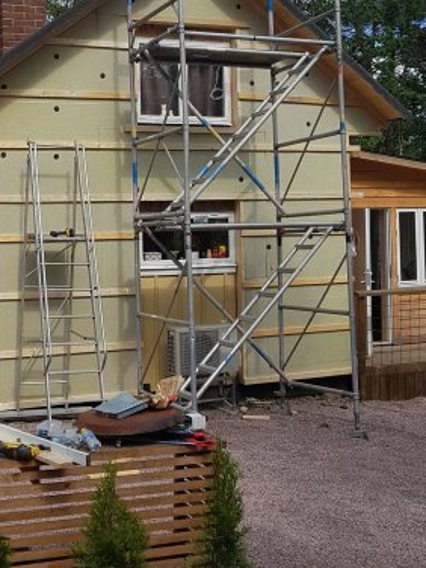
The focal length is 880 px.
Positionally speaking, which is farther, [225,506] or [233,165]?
[233,165]

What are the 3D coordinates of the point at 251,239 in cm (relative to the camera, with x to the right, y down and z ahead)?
(49, -57, 1130)

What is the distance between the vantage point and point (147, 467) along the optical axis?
16.7ft

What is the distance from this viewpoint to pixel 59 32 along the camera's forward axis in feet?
32.7

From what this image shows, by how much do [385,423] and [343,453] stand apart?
1.50m

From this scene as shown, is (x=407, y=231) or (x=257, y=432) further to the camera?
(x=407, y=231)

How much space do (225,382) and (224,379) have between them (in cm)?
10

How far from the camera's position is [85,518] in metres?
4.79

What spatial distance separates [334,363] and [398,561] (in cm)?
579

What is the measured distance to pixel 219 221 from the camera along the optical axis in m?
11.2

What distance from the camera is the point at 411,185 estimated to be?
14.6 m

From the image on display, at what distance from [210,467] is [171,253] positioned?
5.54 metres

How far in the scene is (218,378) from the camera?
1084 cm

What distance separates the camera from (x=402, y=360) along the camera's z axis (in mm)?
12003

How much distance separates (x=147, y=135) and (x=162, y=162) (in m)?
0.38

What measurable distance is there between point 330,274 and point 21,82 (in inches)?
187

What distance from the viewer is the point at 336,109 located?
11.8 m

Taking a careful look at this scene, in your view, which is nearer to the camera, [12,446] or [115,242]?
[12,446]

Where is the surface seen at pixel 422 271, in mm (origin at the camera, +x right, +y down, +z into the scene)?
(3455, -229, 14862)

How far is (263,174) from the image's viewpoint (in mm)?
11300

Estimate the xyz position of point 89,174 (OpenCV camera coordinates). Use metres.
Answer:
(-1.46, -1.30, 10.34)

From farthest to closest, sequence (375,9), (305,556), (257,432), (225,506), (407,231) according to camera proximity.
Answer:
(375,9) > (407,231) > (257,432) > (305,556) > (225,506)

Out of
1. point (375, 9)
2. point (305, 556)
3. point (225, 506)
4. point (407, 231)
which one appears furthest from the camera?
point (375, 9)
